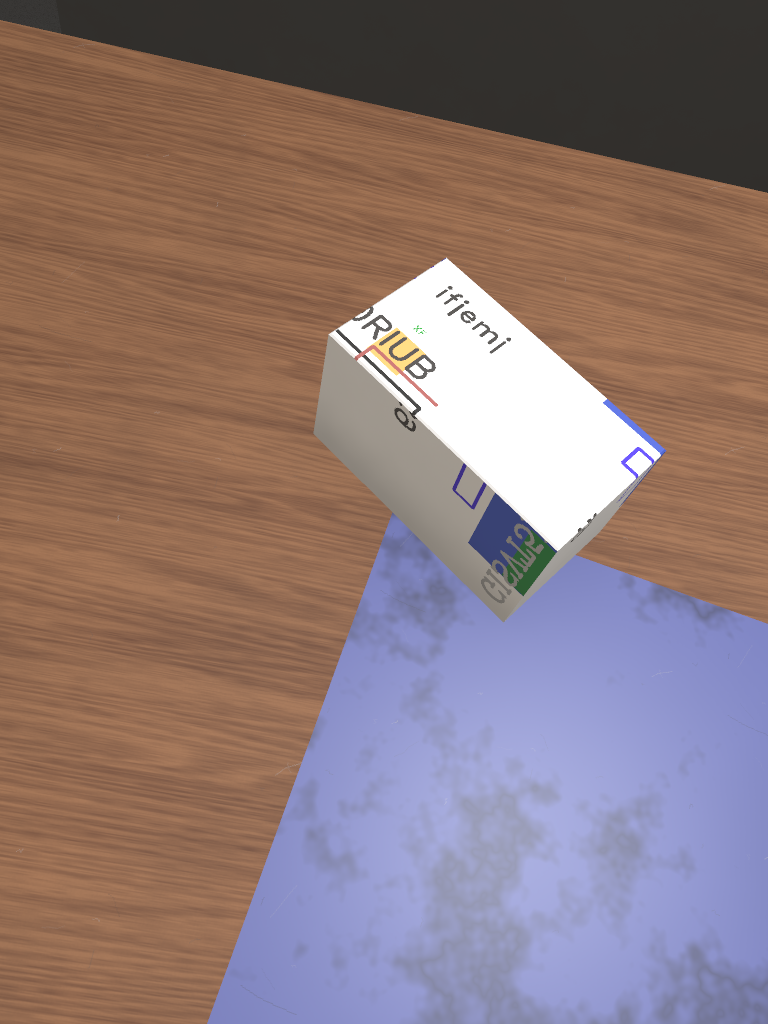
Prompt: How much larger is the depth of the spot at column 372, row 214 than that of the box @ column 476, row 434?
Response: How much farther the spot at column 372, row 214 is than the box @ column 476, row 434 from the camera: 5.8 inches.

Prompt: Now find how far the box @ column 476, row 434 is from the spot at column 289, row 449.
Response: The estimated distance from the box @ column 476, row 434 to the spot at column 289, row 449 is 4.2 inches.

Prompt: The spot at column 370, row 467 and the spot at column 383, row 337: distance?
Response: The 3D distance between the spot at column 370, row 467 and the spot at column 383, row 337 comes to 2.5 inches.

